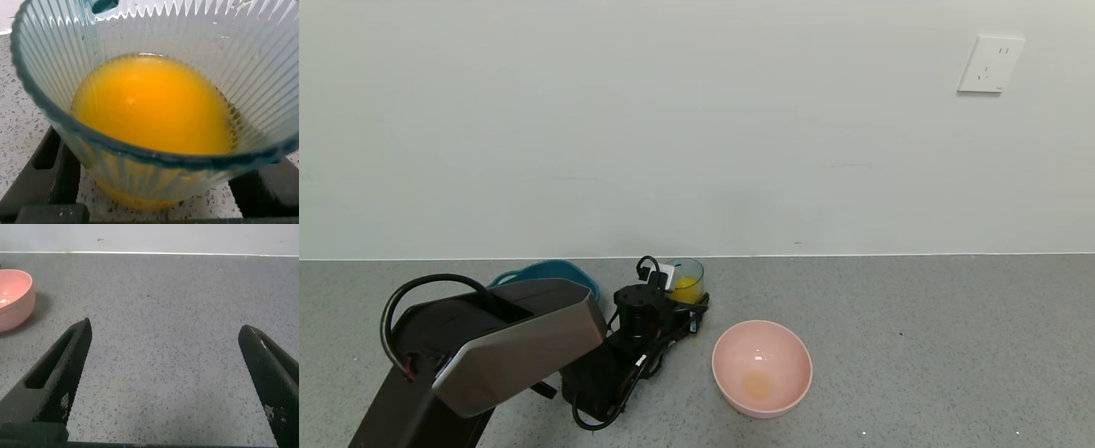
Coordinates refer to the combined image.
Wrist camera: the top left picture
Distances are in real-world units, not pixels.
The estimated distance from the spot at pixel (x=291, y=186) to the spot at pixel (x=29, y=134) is 0.15 meters.
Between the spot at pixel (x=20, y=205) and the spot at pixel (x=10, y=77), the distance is 0.15 meters.
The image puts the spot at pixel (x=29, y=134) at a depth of 0.14 meters.
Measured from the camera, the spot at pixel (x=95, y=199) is 0.12 meters away.
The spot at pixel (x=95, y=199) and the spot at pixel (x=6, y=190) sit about 0.06 meters from each other.
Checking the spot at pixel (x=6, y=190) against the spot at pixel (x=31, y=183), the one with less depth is the spot at pixel (x=31, y=183).
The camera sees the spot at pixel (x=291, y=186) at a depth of 0.07 meters.
